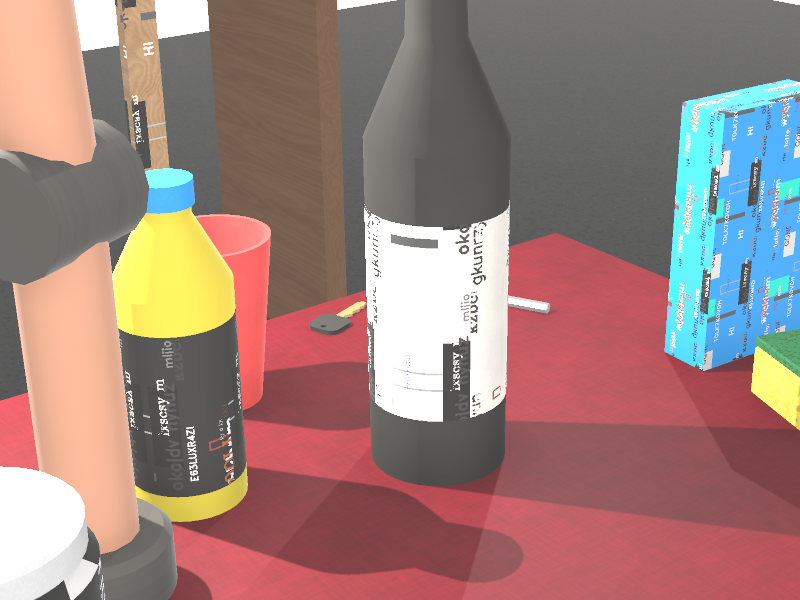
How far do you reckon point [91, 85] is from the bottle @ [180, 358]? Tell me briefly. From point [91, 85] to the bottle @ [180, 358] it is 439.9 cm.
whats closer to the camera the bottle @ [180, 358] or the key @ [335, 321]
Use a full sentence. Comparing the bottle @ [180, 358] and the key @ [335, 321], the smaller distance from the camera belongs to the bottle.
Could you estimate how far the box @ [735, 224] is from the camera? Use a full sentence. From the viewpoint of this photo, the box @ [735, 224] is 81.9 cm away.
What distance separates point [91, 85] from the camera? Tell me briefly. The z-distance from the camera to point [91, 85] is 487.0 cm.
Tell me the distance from the viewpoint to point [201, 334]. Tell me briefly. From the lens, point [201, 334] is about 66.4 cm away.
depth of point [742, 256]
Tell me briefly. Looking through the camera, point [742, 256] is about 83.3 cm away.
